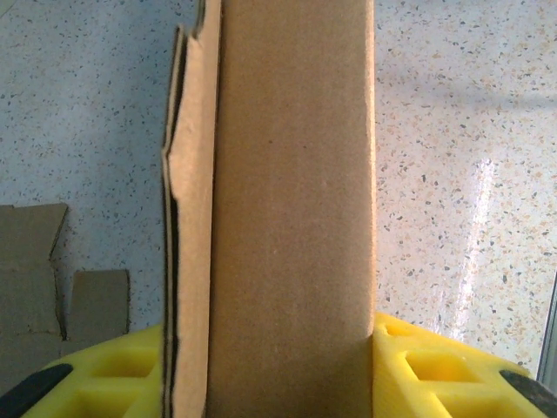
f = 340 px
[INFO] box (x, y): (287, 218)
